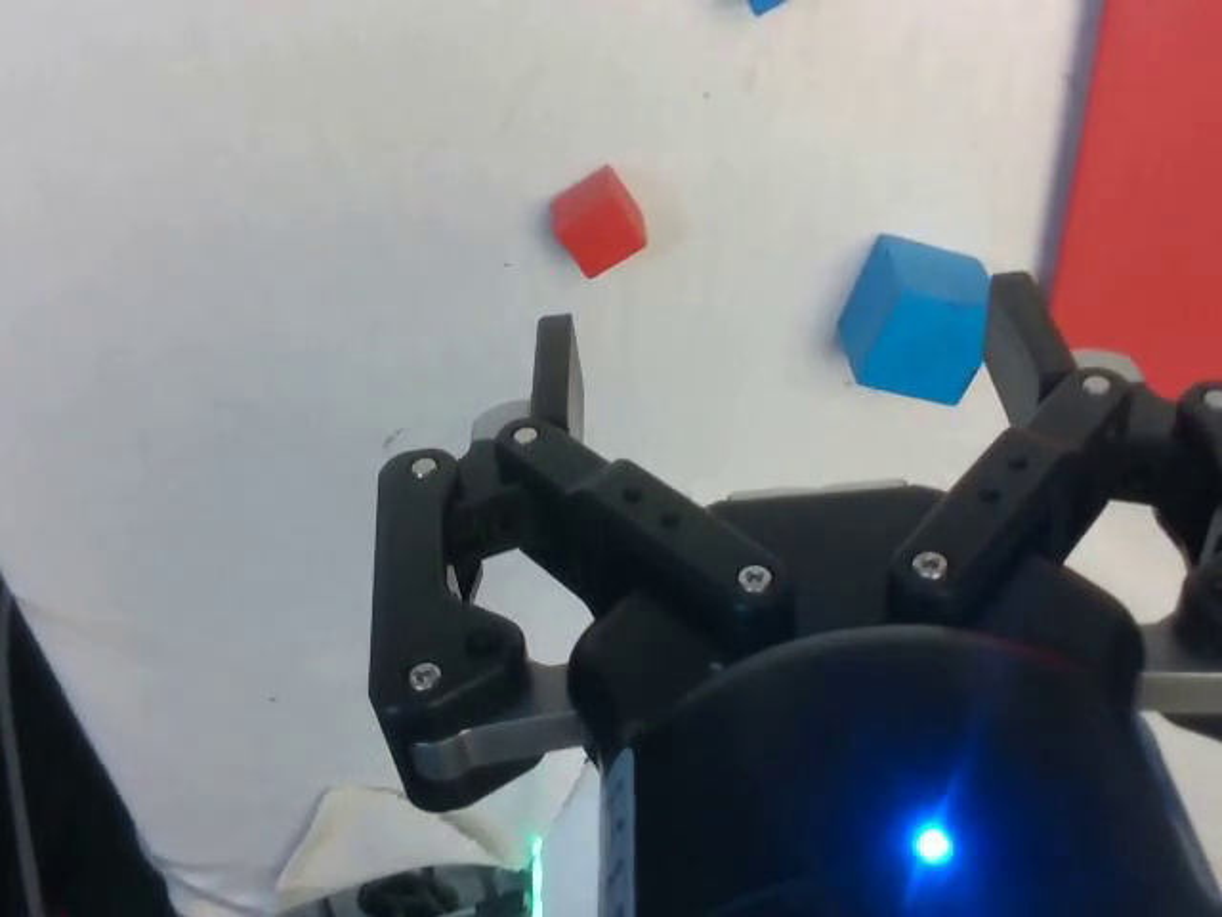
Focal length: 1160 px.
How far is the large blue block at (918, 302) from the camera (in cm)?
51.2
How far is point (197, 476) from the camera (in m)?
0.592
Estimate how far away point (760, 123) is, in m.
0.481
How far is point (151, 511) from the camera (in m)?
0.607
